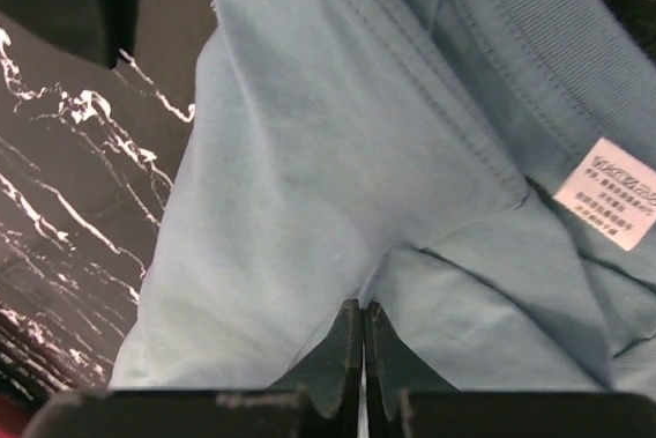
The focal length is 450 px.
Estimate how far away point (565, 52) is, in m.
0.115
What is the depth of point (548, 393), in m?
0.034
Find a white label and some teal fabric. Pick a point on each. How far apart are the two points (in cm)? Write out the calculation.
White label: at (613, 192), depth: about 11.8 cm
Teal fabric: at (395, 119), depth: about 13.6 cm
Difference in the image plane: about 6.1 cm
Depth difference = 13.6 - 11.8 = 1.8 cm
Total distance = sqrt(difference in the image plane^2 + depth difference^2) = sqrt(6.1^2 + 1.8^2) = 6.4 cm
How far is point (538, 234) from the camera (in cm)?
14.2
